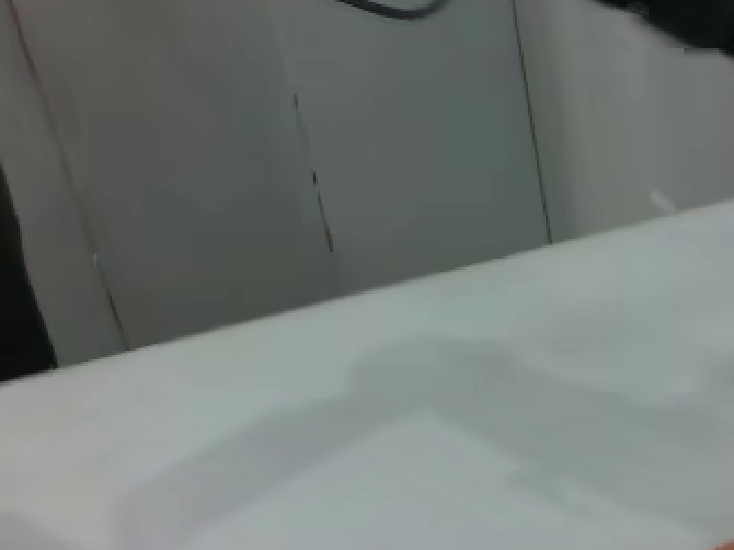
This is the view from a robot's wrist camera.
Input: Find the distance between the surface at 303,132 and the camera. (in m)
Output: 2.18 metres
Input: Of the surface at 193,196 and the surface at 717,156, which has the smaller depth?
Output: The surface at 717,156
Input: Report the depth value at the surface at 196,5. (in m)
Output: 2.10 metres
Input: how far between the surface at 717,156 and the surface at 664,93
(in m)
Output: 0.14 metres
